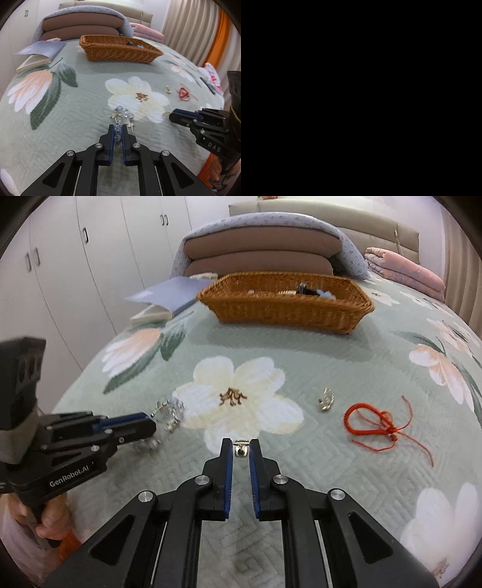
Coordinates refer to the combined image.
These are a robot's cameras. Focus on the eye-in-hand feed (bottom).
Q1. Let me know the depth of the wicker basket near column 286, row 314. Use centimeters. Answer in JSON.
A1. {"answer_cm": 24.7}

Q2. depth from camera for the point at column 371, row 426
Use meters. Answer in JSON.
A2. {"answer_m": 0.140}

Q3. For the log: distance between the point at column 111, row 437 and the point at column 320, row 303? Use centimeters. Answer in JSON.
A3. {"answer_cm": 26.8}

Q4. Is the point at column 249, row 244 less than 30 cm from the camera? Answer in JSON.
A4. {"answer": false}

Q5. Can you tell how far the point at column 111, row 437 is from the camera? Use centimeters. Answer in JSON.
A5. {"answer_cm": 11.9}

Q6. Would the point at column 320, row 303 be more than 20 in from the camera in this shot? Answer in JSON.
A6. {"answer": false}

